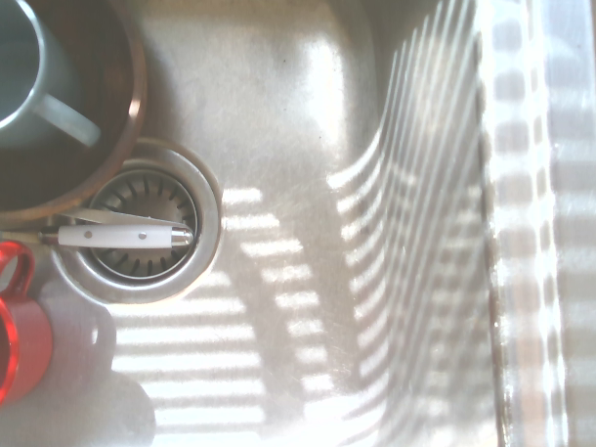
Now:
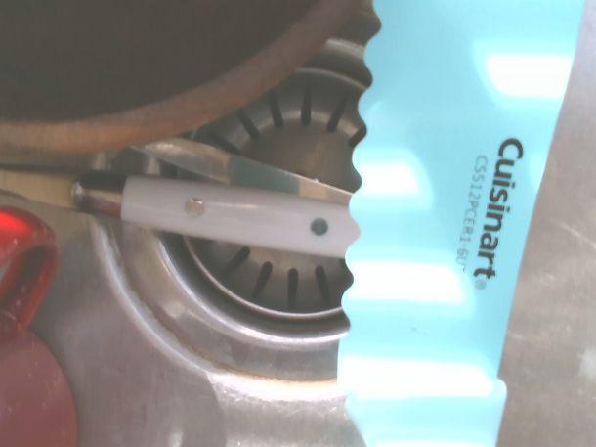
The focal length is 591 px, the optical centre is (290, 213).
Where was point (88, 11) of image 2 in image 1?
[36, 163]
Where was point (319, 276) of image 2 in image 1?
[162, 261]
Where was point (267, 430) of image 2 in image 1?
[133, 326]
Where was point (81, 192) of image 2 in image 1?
[42, 235]
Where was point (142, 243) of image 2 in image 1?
[70, 254]
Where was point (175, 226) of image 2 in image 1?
[81, 243]
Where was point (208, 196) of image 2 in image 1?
[93, 229]
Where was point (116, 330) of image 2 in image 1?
[64, 292]
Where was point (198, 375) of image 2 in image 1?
[101, 306]
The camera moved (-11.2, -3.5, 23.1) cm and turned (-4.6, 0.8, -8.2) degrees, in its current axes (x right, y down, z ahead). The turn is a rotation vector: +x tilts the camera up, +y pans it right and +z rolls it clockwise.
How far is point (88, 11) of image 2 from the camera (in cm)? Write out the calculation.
In image 1: (36, 163)
Lens distortion: small
With the camera's turn undone = (36, 163) rotated by (4.6, -0.8, 8.2) degrees = (36, 77)
Disparity in y = 77 - 11 = 66 px
Pixels from centre = 77 - 213 = -136 px
Depth = (focal length * move down - pixels from centre * move ahead) / disparity = (591 * (-3.5) - (-136) * 23.1) / 66 = (-2068.5 - (-3141.6)) / 66 = 1073.1 / 66 = 16.3 cm
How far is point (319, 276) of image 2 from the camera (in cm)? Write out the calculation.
In image 1: (162, 261)
Lens distortion: small
With the camera's turn undone = (162, 261) rotated by (4.6, -0.8, 8.2) degrees = (151, 194)
Disparity in x = 151 - 319 = -168 px
Pixels from centre = 151 - 290 = -139 px
Depth = (focal length * move right - pixels from centre * move ahead) / disparity = (591 * (-11.2) - (-139) * 23.1) / (-168) = (-6619.2 - (-3210.9)) / (-168) = -3408.3 / (-168) = 20.3 cm
